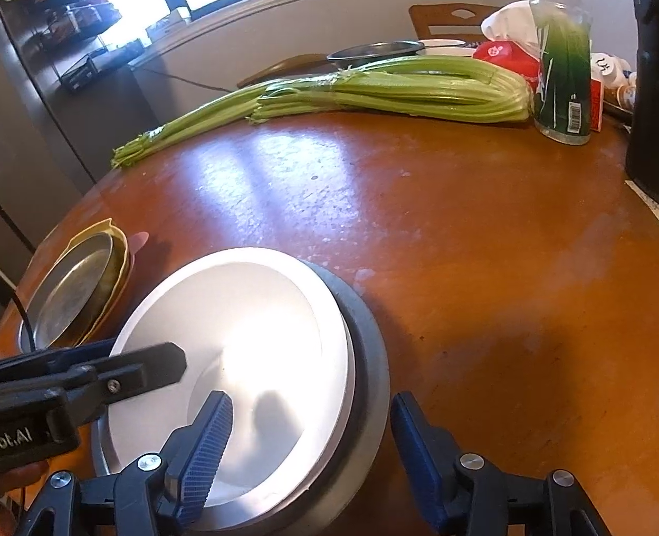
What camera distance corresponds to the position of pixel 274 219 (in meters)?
0.269

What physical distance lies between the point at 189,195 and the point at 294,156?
13.2 cm

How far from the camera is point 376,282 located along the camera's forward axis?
195 millimetres

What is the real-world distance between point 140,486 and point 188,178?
1.356ft

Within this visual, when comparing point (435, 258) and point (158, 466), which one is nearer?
point (158, 466)

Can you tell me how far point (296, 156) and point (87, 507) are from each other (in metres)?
0.352

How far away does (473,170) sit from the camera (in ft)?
0.842

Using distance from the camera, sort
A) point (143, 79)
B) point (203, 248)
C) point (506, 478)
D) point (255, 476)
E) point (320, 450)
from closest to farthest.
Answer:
1. point (506, 478)
2. point (320, 450)
3. point (255, 476)
4. point (203, 248)
5. point (143, 79)

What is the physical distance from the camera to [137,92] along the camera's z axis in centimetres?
111.2

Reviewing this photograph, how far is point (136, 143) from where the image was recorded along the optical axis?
0.566 meters

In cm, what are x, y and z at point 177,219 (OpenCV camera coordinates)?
(-16.4, -5.6, 32.5)

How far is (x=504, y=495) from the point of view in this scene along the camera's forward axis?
0.174 feet

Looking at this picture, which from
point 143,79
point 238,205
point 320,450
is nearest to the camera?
point 320,450

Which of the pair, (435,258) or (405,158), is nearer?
(435,258)

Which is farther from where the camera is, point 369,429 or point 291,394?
point 291,394

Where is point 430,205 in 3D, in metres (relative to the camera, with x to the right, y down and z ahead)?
(0.076, -0.049, 0.235)

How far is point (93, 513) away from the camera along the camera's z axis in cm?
4.6

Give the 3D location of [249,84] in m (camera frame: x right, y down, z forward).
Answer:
(-0.325, -0.799, 1.207)

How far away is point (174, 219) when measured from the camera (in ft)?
1.073

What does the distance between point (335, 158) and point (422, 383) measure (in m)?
0.246

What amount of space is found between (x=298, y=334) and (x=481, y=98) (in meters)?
0.324

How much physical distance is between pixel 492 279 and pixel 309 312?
11.9cm

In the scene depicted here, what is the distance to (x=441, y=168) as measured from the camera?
0.879 ft
